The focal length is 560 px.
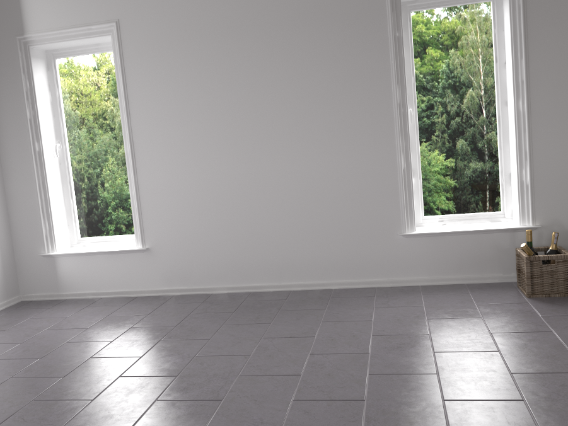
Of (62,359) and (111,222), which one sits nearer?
(62,359)

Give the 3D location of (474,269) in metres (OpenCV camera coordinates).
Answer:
(1.31, 0.39, 3.86)

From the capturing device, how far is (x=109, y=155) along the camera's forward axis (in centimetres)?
454

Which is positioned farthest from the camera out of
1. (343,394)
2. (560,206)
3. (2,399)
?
(560,206)

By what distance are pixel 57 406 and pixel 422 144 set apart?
2.90 m

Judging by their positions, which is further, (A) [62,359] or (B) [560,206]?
(B) [560,206]

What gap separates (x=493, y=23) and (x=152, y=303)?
3126 mm

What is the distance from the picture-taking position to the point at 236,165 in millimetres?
4073

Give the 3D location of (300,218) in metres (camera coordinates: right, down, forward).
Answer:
(0.12, 0.04, 4.04)

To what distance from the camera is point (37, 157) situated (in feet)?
14.3

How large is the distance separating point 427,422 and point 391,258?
1.96 metres

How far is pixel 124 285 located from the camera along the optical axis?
4366 mm

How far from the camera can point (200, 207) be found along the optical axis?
4.16m

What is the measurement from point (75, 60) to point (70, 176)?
94 centimetres

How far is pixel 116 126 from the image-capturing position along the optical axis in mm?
4494

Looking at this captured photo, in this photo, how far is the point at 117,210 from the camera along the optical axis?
4590 mm

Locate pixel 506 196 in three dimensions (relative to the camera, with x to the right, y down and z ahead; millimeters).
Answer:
(1584, -119, 3980)

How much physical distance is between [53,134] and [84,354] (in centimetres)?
213

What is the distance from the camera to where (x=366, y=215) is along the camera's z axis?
12.9 ft

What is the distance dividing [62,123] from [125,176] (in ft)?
2.26

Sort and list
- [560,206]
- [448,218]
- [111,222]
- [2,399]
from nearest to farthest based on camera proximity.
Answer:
[2,399]
[560,206]
[448,218]
[111,222]

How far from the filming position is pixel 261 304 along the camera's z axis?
3820 mm
